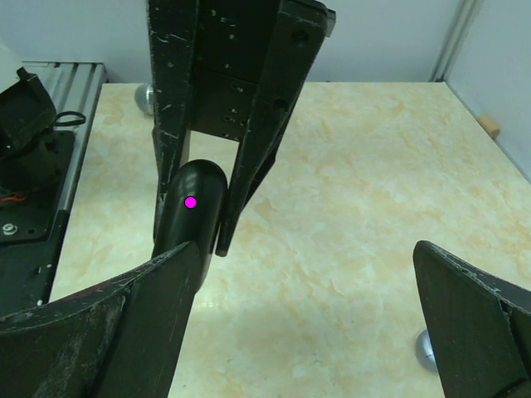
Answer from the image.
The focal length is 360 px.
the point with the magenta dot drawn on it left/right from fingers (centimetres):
left by 5.0
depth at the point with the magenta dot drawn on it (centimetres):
15.3
